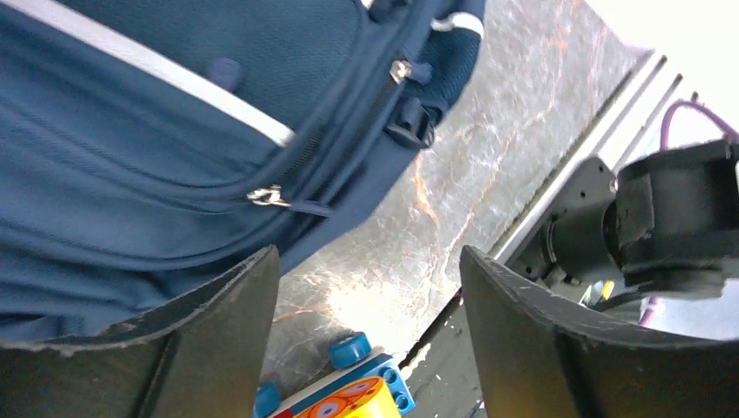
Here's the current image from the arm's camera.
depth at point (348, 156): 21.3 cm
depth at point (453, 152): 32.4 cm
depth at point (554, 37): 39.9 cm
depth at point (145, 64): 15.1 cm
